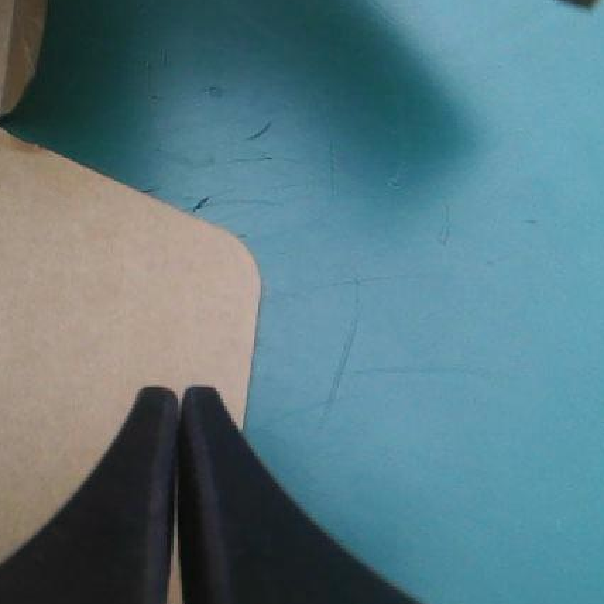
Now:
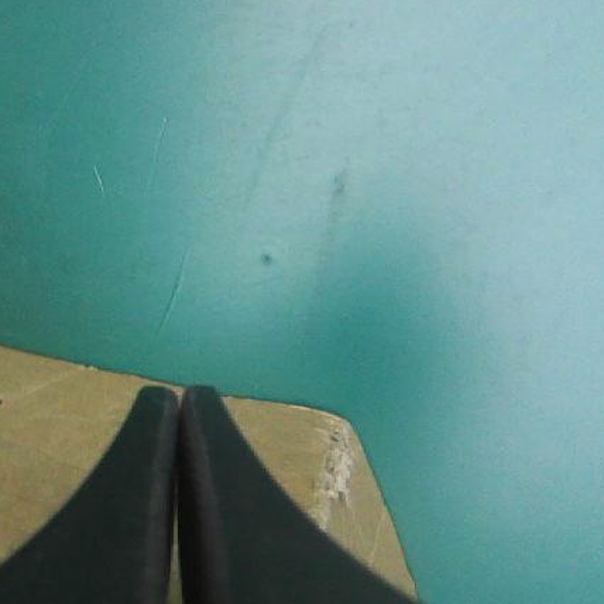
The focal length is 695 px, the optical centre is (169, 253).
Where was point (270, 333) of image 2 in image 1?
out of view
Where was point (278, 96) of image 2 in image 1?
out of view
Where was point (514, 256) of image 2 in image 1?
out of view
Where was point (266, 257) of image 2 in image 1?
out of view
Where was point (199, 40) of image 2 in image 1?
out of view
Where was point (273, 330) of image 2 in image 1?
out of view
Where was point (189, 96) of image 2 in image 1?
out of view
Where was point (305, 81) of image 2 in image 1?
out of view
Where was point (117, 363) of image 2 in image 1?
out of view
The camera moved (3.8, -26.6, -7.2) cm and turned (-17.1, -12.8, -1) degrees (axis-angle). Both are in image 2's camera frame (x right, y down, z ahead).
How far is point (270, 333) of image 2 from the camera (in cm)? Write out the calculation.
Match in image 1: out of view, so can't triangulate
Estimated depth ≈ 26.3 cm
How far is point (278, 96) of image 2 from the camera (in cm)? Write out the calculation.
Match in image 1: out of view, so can't triangulate
Estimated depth ≈ 25.9 cm
